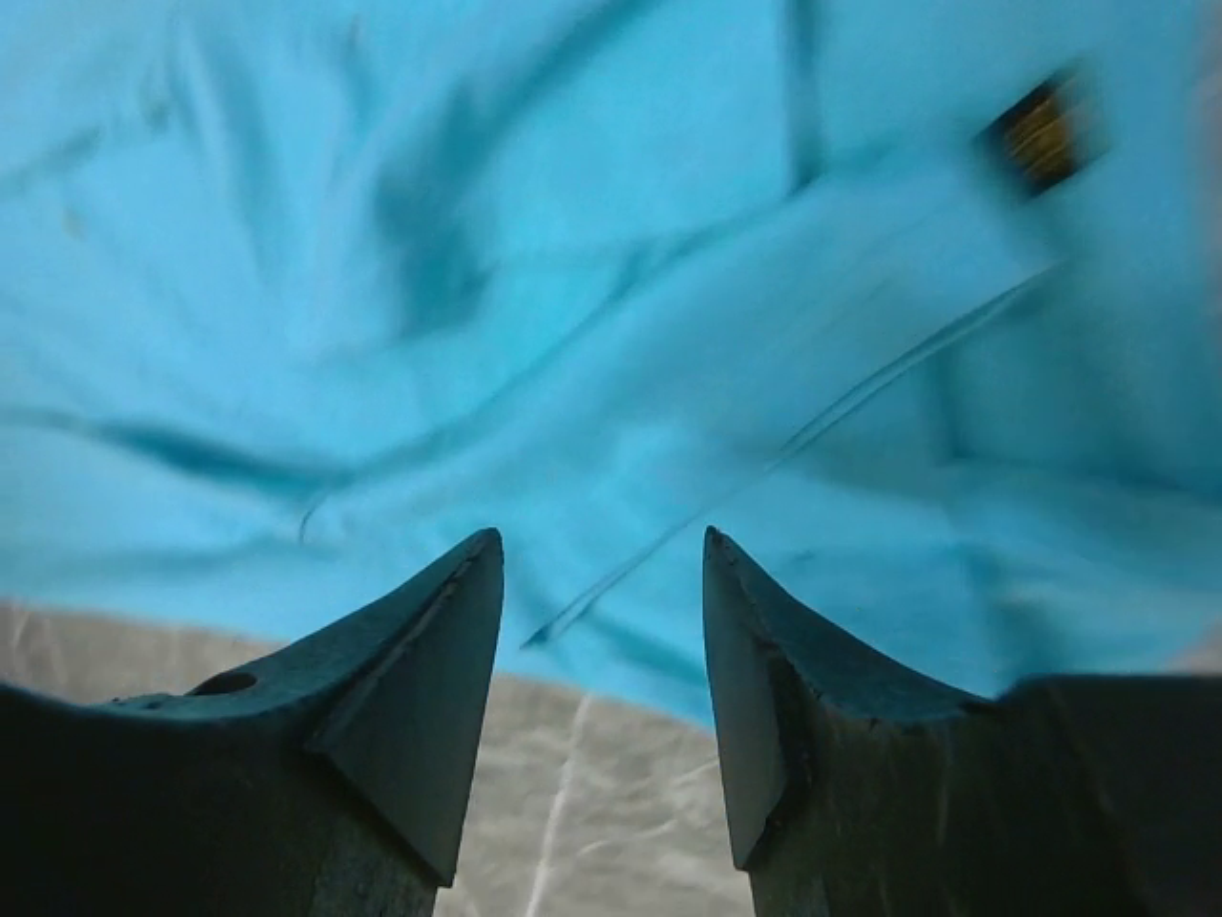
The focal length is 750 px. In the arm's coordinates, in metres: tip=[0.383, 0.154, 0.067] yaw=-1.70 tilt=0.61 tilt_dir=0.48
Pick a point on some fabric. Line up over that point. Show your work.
Fabric: at (371, 277)
Where the gripper would land: (680, 458)
Offset right in the picture ≈ -0.076 m
Offset up in the picture ≈ 0.044 m
Picture right, in the arm's axes = (cos(yaw), sin(yaw)) = (cos(-1.70), sin(-1.70)) = (-0.129, -0.992)
Picture up, in the arm's axes = (-sin(yaw), cos(yaw)) = (0.992, -0.129)
Move = offset right × picture right + offset up × picture up = -0.076 × (-0.129, -0.992) + 0.044 × (0.992, -0.129) = (0.053, 0.070) m
Goal = tip + move = (0.383, 0.154) + (0.053, 0.070) = (0.436, 0.224) m
Length of the move = √(0.053² + 0.070²) = 0.088 m
Lined up before the move (within 0.02 m)? 0.088 ≥ 0.02, so no
